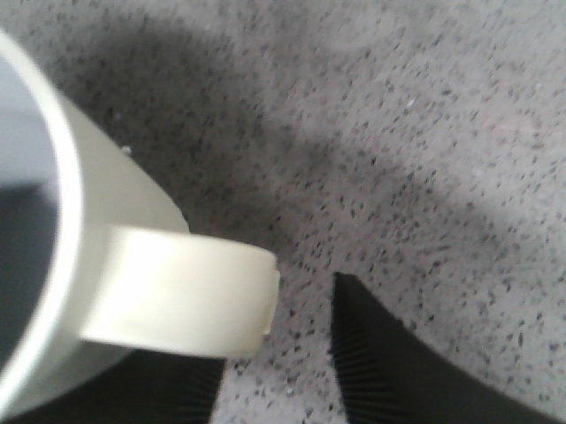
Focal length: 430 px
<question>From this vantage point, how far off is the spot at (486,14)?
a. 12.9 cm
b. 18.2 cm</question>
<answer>b</answer>
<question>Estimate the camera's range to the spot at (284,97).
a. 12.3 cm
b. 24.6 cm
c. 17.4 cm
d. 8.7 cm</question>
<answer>c</answer>
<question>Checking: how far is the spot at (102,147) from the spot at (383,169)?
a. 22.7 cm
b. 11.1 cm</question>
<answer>b</answer>
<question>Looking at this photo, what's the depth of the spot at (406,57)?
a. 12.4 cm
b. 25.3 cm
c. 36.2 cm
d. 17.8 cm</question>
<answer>d</answer>
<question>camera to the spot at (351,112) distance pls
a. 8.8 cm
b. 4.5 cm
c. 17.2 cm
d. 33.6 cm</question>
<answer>c</answer>
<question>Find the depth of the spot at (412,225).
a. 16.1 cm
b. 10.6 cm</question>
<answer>a</answer>
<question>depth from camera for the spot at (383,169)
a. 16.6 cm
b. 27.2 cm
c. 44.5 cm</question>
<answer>a</answer>
